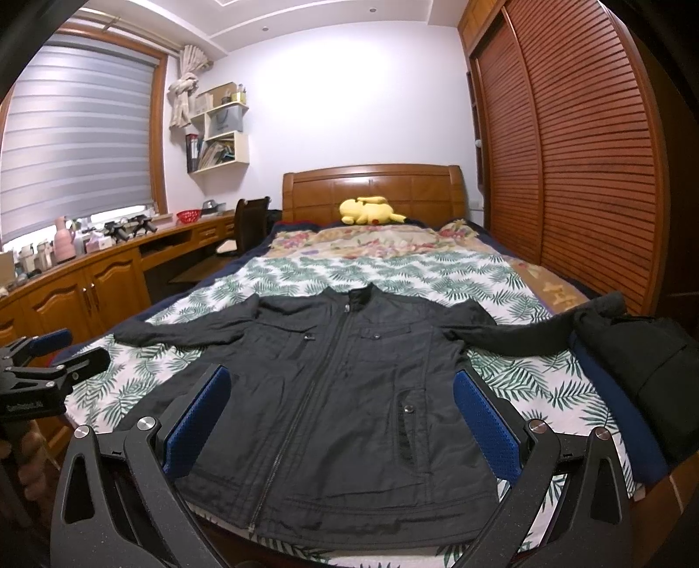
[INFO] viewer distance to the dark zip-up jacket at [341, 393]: 38.8 cm
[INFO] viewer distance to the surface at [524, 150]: 96.5 cm
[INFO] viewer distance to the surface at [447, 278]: 84.6 cm
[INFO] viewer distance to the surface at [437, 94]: 169.3 cm
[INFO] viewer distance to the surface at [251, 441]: 28.8 cm
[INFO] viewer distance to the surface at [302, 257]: 131.5 cm
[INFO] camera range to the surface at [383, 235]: 163.5 cm
